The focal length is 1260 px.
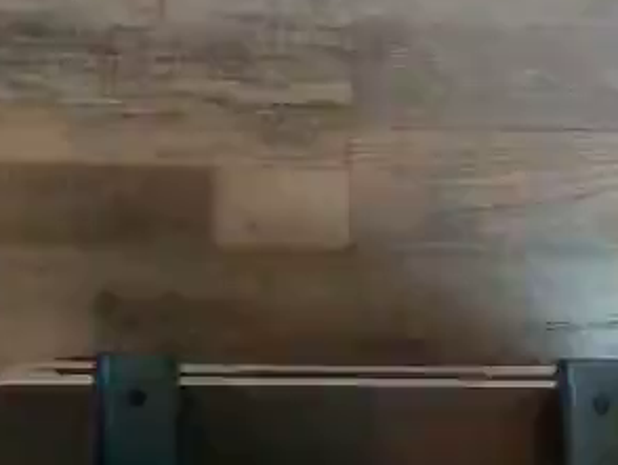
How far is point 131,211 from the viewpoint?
3.228 feet

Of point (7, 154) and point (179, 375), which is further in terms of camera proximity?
point (7, 154)

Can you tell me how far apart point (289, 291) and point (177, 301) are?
87 mm

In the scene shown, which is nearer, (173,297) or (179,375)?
(179,375)

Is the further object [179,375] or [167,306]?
[167,306]

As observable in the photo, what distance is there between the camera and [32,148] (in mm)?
983

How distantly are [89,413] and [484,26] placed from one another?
18.81 inches

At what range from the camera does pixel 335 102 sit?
98.2 cm

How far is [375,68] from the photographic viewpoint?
98.2 centimetres

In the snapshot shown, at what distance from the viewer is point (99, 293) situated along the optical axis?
3.231 feet

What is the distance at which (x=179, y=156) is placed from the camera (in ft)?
3.226

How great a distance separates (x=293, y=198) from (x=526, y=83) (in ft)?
0.661

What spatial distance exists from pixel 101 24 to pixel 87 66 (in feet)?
0.114

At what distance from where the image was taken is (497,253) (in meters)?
0.983

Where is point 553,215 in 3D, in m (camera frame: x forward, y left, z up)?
(0.983, -0.189, 0.013)

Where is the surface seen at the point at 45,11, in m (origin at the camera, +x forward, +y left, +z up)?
(0.981, 0.206, 0.173)

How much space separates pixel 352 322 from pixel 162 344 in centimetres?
14.8

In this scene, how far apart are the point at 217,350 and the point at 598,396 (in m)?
0.414

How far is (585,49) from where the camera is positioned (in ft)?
3.222

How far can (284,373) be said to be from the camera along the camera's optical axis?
2.292ft

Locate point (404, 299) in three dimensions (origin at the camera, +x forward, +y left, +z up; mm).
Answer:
(983, -74, -52)
